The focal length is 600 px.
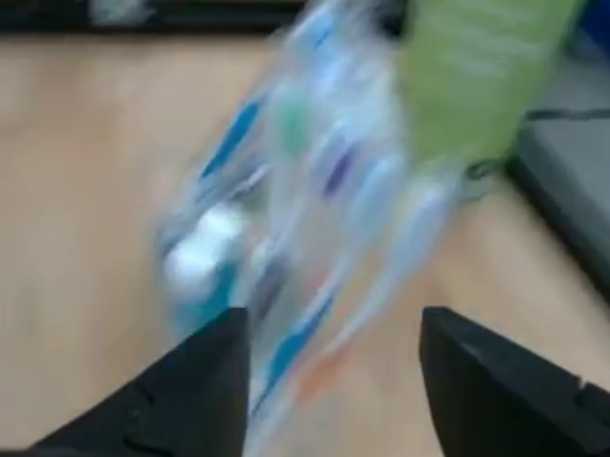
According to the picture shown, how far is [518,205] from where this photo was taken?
1.635 feet

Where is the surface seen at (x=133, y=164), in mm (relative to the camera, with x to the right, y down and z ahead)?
(-133, -49, 456)

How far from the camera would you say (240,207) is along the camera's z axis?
0.297 m

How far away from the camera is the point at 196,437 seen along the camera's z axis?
65 mm

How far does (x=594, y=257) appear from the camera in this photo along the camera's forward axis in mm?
442

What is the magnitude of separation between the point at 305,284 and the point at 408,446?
5.56 inches

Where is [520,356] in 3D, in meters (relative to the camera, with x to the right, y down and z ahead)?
(0.030, 0.018, 0.085)

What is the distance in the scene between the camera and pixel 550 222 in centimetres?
47.6

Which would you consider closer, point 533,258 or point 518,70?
point 518,70

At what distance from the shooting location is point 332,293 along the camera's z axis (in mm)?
226

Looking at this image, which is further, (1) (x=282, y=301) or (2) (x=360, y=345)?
(2) (x=360, y=345)

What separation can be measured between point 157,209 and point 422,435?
233 millimetres

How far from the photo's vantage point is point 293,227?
238 mm

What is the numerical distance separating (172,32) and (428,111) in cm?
30.5

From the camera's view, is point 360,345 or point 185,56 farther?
point 185,56

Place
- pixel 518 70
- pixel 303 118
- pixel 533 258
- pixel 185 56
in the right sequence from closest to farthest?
pixel 303 118, pixel 518 70, pixel 533 258, pixel 185 56

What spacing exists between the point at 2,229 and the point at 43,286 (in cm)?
6.0

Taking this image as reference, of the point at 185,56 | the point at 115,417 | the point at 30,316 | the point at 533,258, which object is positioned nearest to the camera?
the point at 115,417

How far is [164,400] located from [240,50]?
1.912ft

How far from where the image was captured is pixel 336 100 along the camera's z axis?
22.8 centimetres

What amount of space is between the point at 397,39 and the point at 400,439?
0.484m

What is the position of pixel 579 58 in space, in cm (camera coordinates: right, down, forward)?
(125.6, -78.3, 278.3)

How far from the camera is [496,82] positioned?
1.339 feet
